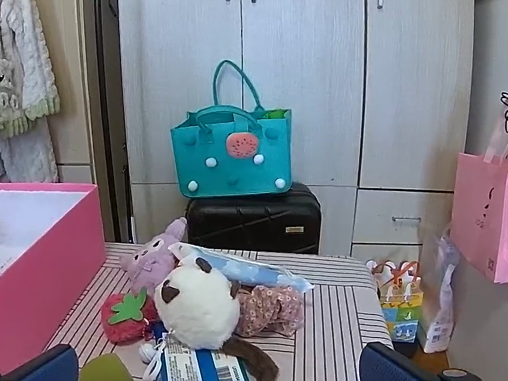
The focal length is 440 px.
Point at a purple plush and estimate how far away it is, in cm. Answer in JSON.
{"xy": [158, 253], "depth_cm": 52.3}
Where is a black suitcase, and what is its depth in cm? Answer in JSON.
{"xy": [255, 220], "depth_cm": 110.9}
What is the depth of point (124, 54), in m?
1.157
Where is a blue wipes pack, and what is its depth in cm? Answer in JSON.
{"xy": [204, 380], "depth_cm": 36.8}
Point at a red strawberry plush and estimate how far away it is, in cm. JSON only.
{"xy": [124, 314], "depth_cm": 42.9}
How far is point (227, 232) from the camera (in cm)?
112.7
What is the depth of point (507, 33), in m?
0.849
